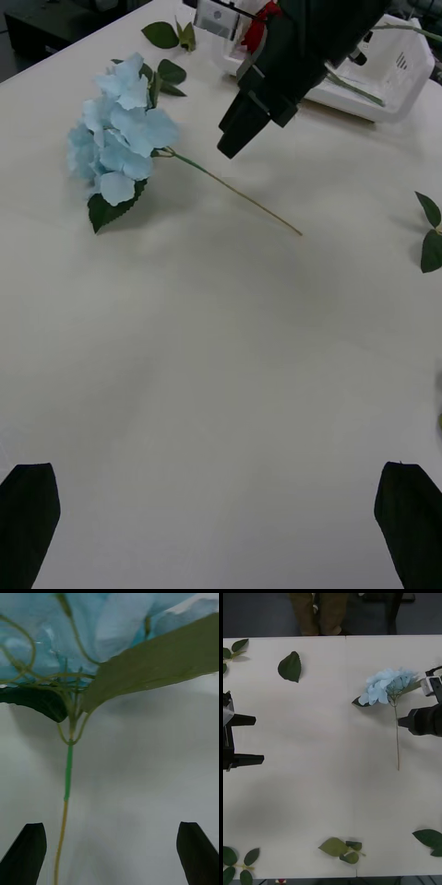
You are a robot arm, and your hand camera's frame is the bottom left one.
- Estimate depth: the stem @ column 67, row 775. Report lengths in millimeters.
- 171 mm
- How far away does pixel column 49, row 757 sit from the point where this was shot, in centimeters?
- 17.8 cm
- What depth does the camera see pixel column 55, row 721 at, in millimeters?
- 178 mm
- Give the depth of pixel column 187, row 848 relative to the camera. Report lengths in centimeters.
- 8.9 cm
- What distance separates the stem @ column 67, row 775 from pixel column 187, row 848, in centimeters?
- 11.5 cm
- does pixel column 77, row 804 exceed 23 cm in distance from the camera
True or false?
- False
